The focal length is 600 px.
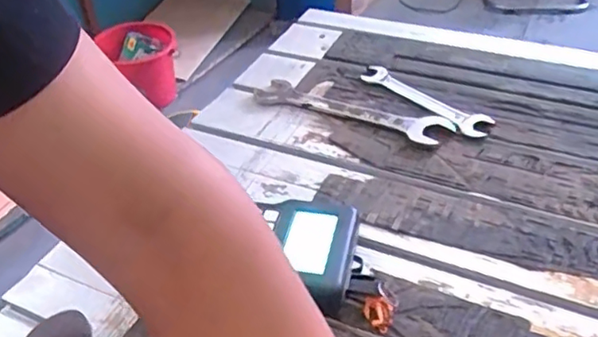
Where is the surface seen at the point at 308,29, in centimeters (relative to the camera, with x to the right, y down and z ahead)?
(1.5, -21.6, 92.4)

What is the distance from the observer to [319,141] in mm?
703

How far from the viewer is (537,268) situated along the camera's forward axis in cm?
53.4

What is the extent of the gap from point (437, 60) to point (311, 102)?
0.642 feet

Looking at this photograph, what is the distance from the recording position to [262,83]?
0.859 meters

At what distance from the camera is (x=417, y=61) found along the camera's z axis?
32.41 inches

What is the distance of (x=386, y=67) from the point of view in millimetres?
835

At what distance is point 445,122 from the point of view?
70.0 centimetres

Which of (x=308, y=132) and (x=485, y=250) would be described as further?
(x=308, y=132)

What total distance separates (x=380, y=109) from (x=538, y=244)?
25.8 cm

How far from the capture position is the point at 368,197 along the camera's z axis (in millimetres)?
620

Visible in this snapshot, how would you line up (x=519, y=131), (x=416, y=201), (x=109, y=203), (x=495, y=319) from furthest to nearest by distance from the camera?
1. (x=519, y=131)
2. (x=416, y=201)
3. (x=495, y=319)
4. (x=109, y=203)

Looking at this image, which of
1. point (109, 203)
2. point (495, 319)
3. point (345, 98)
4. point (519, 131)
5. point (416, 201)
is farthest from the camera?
point (345, 98)

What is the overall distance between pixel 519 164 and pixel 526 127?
66 millimetres

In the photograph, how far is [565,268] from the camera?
20.93 inches

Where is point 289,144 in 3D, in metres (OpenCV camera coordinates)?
(-0.012, -0.029, 0.705)

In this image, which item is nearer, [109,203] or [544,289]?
[109,203]

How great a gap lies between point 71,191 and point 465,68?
25.36 inches

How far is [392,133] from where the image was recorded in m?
0.697

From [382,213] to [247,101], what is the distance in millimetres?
274

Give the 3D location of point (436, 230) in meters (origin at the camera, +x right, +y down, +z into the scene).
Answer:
(0.133, 0.060, 0.577)

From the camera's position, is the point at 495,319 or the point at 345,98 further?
the point at 345,98

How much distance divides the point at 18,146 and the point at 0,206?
1.572 meters
